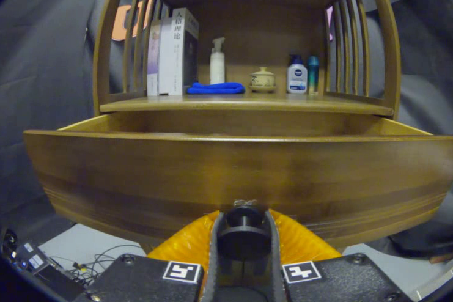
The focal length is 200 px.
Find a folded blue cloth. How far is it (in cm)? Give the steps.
Position in the image: (215, 88)
Opposite edges: (188, 88), (244, 87)
Span in the image = sqrt((244 - 188)^2 + (88 - 87)^2) = 56 px
Actual span ≈ 14.0 cm
Distance from the camera = focal length * actual span / span in the image = 200 * 14.0 / 56 = 50.0 cm
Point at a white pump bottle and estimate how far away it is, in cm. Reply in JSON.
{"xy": [217, 61], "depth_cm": 54.0}
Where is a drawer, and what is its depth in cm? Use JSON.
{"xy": [243, 180], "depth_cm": 13.3}
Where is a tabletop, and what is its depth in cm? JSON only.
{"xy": [243, 104], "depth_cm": 28.0}
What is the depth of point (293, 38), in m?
0.562
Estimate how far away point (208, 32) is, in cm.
55.2
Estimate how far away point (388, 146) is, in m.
0.133
